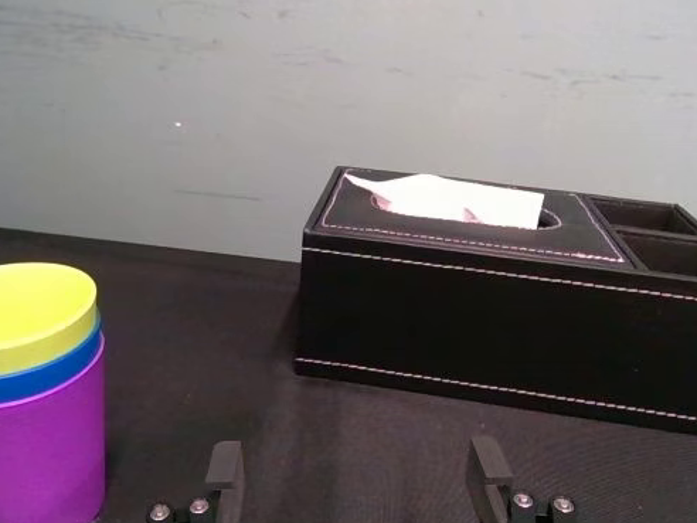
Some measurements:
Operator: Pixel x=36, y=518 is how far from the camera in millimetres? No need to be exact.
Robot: Approx. 208 mm.
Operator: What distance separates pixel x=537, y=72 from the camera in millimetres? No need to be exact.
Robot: Approx. 630 mm.
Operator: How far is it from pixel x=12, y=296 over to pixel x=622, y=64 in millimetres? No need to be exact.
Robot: Approx. 631 mm.
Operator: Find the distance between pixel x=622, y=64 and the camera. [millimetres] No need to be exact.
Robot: Approx. 619 mm.
